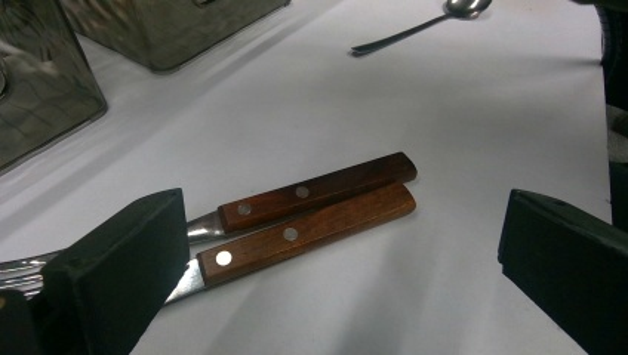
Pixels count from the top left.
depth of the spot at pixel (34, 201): 0.140 m
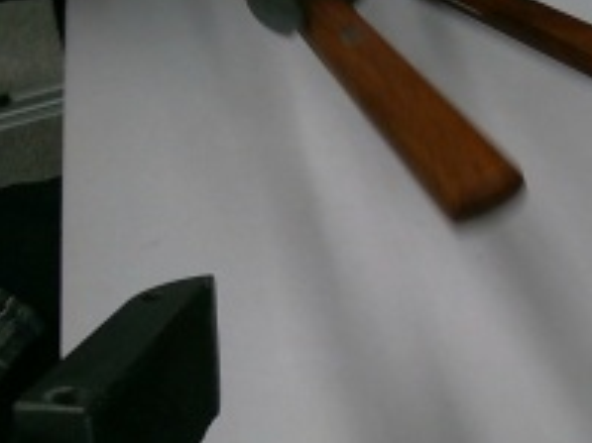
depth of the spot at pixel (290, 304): 0.196 m
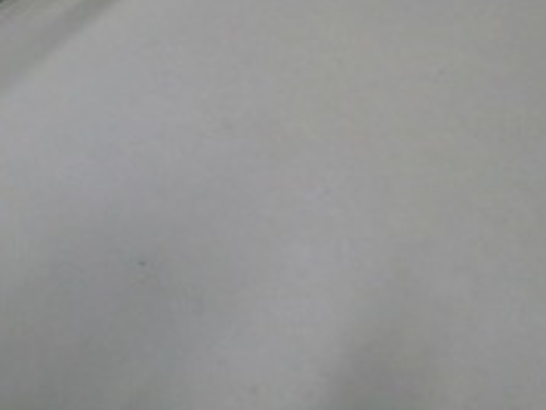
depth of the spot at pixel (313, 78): 0.210 m
